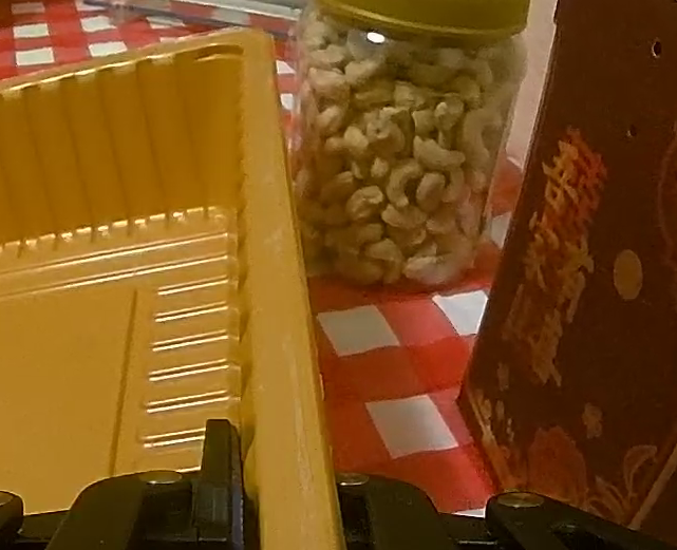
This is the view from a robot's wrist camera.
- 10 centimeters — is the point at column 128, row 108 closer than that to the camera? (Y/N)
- N
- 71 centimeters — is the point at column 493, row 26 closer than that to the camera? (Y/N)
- Y
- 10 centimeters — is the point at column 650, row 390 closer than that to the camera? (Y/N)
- N
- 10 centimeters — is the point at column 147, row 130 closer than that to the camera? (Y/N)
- N
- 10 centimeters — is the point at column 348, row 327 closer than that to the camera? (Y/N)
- N
